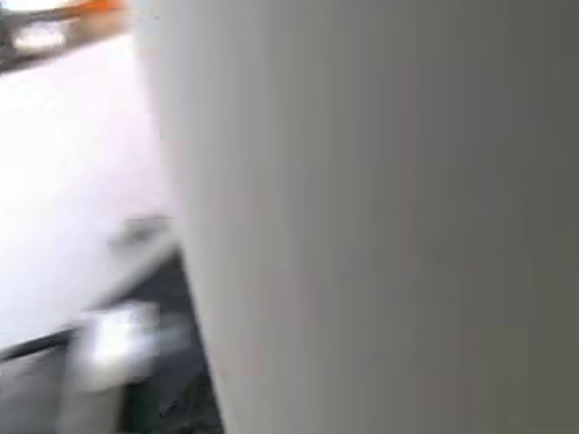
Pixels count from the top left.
Give me the depth of the surface at (497, 160).
In this image, the depth of the surface at (497, 160) is roughly 44 millimetres.
Looking at this photo, what's the depth of the surface at (492, 421)?
The image puts the surface at (492, 421) at a depth of 53 millimetres.
Say the depth of the surface at (421, 119).
The surface at (421, 119) is at a depth of 45 millimetres.
